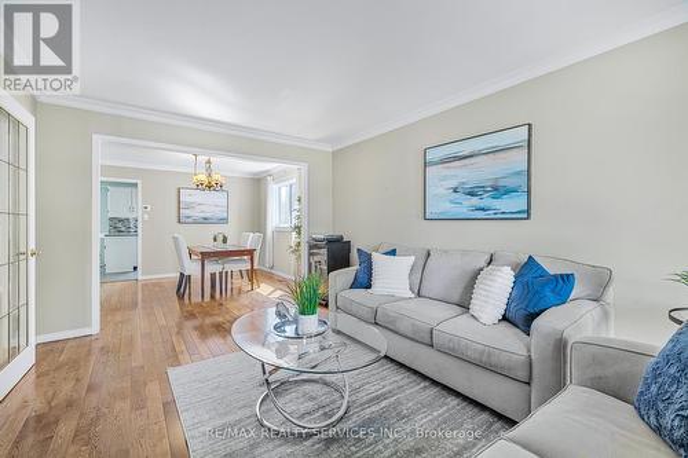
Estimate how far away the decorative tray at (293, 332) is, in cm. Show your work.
Opposite edges: (272, 330), (328, 327)
Physical size ≈ 37.1 cm
Apparent size = √((328 - 272)² + (330 - 327)²) = 56 px
Focal length ≈ 310 px
Depth = focal length · physical size / apparent size = 310 · 37.1 / 56 = 205.4 cm
